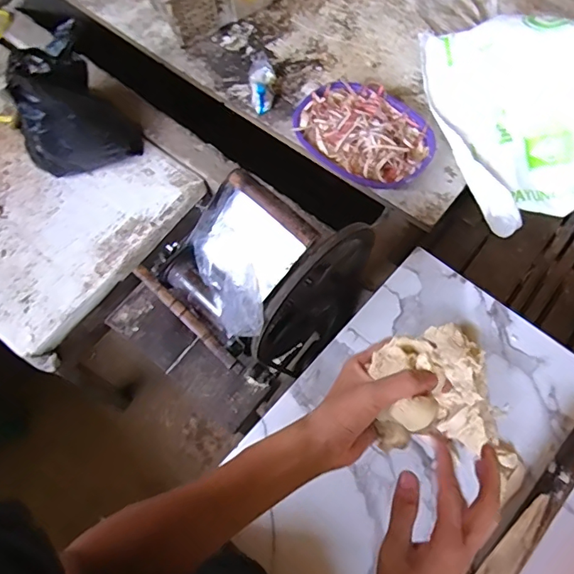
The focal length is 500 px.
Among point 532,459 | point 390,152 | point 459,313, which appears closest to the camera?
point 532,459

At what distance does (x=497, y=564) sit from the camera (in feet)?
1.891

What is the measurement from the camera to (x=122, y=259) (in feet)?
3.550

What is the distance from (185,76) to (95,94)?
22.6 centimetres

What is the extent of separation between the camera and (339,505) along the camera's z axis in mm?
641

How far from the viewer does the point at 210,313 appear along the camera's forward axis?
755 mm

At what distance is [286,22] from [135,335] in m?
0.894

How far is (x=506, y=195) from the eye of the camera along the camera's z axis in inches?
38.17

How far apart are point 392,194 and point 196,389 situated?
0.572 meters

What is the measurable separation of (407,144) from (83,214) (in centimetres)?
72.9

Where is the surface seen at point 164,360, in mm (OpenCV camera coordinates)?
(-238, 143, 967)

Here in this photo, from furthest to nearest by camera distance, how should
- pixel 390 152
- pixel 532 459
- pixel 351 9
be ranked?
pixel 351 9
pixel 390 152
pixel 532 459

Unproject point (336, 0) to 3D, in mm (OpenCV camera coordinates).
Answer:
(132, -757, 1317)

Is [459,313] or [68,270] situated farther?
[68,270]

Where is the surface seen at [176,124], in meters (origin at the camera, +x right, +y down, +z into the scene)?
(-0.272, -0.400, 1.221)

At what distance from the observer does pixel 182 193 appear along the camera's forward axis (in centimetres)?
114.6

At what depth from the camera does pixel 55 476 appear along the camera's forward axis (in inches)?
59.01

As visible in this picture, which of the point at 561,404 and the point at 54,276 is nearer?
the point at 561,404

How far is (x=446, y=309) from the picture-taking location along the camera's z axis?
2.413 feet

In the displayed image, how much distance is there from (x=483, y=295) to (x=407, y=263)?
0.122m

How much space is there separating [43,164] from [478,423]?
3.542 ft

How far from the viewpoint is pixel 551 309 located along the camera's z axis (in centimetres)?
112.4

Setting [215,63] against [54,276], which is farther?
[215,63]
